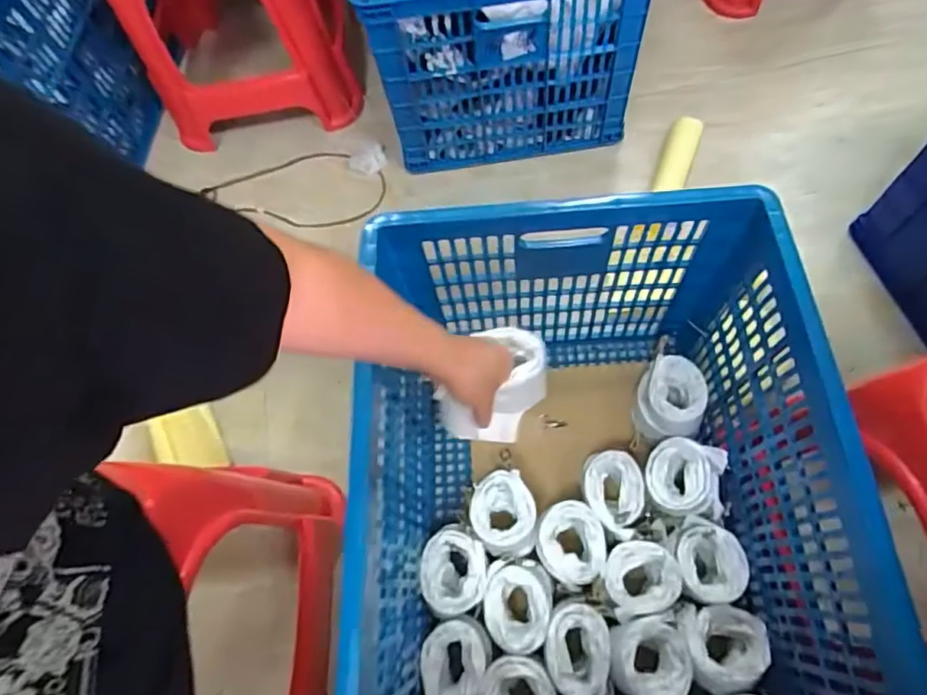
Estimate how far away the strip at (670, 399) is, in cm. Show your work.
Edges: (661, 353), (661, 440)
Physical size ≈ 13.0 cm
Size in the image = 440 - 353 = 87 px
Focal length ≈ 580 px
Depth = focal length · physical size / size in the image = 580 · 13.0 / 87 = 86.7 cm
